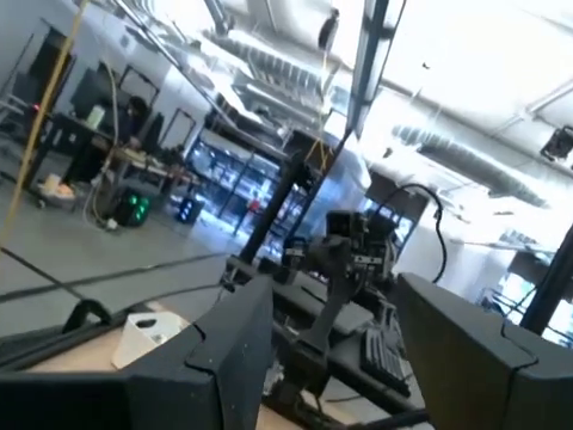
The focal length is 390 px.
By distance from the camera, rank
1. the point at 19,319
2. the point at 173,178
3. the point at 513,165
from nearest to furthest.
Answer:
the point at 19,319
the point at 513,165
the point at 173,178

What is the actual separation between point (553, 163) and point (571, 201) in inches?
18.02

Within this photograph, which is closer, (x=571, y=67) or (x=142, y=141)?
(x=571, y=67)

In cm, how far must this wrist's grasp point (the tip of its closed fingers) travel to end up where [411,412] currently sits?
79.2

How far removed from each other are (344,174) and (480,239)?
4.403 metres

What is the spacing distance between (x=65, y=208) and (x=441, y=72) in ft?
13.526

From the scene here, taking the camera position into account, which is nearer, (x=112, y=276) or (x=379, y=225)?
(x=379, y=225)

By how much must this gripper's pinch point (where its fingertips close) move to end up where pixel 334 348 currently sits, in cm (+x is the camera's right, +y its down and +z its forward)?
(13.4, 38.4, 105.6)

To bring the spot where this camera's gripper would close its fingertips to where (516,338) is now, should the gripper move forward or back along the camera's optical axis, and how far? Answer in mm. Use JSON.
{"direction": "back", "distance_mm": 43}

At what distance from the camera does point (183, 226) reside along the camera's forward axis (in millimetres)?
5493

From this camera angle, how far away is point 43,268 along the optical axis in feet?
9.262

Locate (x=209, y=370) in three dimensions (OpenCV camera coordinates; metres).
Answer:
(-0.012, 0.024, 0.058)

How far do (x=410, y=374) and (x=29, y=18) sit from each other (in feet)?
18.781

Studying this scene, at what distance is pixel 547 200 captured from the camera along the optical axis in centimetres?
419.9

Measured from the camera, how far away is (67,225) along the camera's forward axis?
12.686 ft

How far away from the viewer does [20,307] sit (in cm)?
226.0

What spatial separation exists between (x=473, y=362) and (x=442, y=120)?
462.5 centimetres

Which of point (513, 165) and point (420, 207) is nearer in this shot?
point (513, 165)

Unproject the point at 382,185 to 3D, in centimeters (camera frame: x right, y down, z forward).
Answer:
(131.9, -40.0, 528.3)

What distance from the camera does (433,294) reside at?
0.290 feet

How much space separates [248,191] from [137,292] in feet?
8.230

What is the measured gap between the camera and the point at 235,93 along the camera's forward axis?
5463 mm

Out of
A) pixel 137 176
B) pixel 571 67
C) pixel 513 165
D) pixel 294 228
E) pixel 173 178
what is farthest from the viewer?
pixel 173 178

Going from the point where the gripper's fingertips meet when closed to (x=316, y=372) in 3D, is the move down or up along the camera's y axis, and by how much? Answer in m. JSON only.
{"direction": "down", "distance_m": 0.301}

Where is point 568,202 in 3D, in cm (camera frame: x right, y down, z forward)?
(305.5, -13.6, 407.7)

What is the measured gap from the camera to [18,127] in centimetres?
440.5

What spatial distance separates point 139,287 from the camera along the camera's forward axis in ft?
11.005
